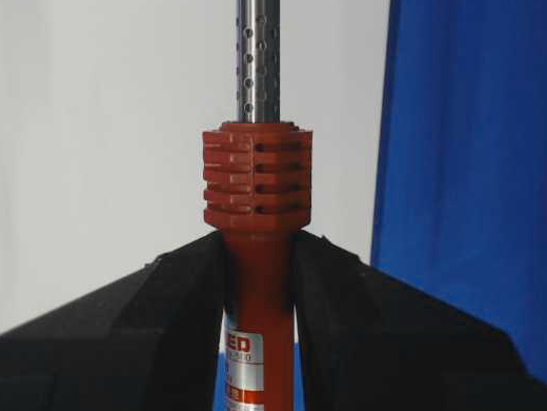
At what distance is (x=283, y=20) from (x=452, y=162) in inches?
4.76

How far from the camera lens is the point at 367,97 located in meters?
0.340

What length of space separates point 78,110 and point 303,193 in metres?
0.183

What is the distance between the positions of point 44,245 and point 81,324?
0.249 metres

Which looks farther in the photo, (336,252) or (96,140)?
(96,140)

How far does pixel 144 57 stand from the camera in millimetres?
305

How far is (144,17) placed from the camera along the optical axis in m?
0.299

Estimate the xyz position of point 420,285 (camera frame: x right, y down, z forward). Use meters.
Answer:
(0.083, 0.045, 0.388)

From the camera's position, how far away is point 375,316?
0.092 m

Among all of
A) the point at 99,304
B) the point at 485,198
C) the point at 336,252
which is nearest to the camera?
the point at 99,304

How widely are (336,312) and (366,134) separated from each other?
0.854 feet

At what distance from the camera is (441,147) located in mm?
361

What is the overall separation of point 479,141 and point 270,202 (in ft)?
0.814

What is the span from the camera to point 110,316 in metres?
0.089

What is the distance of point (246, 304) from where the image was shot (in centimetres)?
15.2

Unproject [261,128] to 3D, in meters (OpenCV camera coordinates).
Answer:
(-0.003, -0.017, 0.148)

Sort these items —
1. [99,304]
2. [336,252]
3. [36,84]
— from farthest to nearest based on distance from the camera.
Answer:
[36,84] → [336,252] → [99,304]

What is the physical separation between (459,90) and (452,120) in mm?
16

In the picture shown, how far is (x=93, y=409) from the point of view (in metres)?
0.070

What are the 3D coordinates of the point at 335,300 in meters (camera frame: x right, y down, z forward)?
(0.009, 0.014, 0.099)

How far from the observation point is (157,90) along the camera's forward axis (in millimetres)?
311

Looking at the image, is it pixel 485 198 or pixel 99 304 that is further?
pixel 485 198

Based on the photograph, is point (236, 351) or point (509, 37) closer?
point (236, 351)
